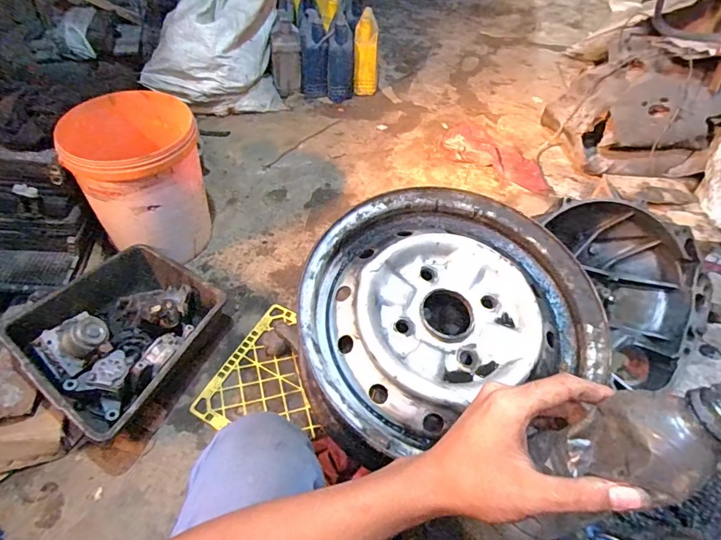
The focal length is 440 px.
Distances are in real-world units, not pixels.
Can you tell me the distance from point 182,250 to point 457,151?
38.93 inches

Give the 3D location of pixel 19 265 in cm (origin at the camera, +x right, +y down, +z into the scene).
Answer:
(-76.1, -0.9, 92.7)

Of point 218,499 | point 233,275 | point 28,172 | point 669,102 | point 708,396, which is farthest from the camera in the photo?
point 669,102

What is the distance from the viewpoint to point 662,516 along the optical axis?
30.11 inches

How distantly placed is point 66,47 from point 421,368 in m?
1.497

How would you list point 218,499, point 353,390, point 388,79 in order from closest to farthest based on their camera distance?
point 218,499
point 353,390
point 388,79

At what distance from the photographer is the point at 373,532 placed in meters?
0.319

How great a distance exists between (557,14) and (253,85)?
1.810 meters

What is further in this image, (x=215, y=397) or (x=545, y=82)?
(x=545, y=82)

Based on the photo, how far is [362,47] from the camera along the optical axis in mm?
1641

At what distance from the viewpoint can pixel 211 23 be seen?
56.21 inches

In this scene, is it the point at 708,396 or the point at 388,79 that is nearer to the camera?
the point at 708,396

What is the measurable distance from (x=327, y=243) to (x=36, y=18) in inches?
70.72

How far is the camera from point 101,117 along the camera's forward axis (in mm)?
978

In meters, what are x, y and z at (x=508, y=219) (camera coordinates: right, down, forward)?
(0.197, -0.068, 0.606)

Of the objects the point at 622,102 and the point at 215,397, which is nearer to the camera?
the point at 215,397

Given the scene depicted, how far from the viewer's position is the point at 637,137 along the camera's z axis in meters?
1.399

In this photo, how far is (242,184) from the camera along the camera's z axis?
1.368 m

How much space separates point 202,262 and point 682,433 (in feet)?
3.532

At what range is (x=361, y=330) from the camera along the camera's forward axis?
0.508 metres

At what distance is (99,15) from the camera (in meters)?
1.374

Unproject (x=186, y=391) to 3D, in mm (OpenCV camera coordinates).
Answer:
(-376, 261, 930)

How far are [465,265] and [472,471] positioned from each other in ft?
1.023
